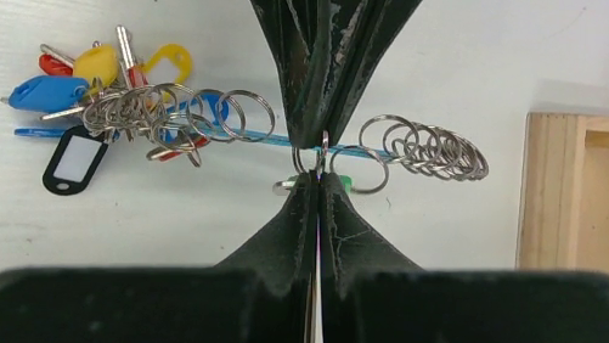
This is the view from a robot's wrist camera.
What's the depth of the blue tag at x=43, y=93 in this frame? 23.0 cm
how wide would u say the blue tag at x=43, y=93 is 1.8 cm
